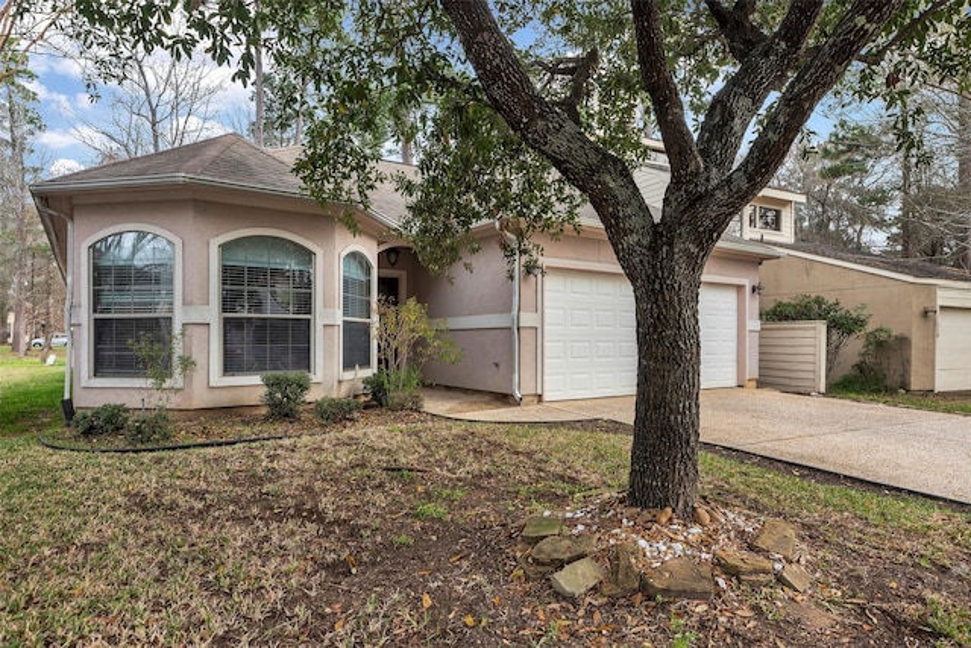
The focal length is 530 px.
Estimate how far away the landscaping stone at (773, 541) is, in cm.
276.4
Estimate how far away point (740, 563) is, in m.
2.534
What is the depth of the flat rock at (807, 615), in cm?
230.7
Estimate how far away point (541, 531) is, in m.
2.938
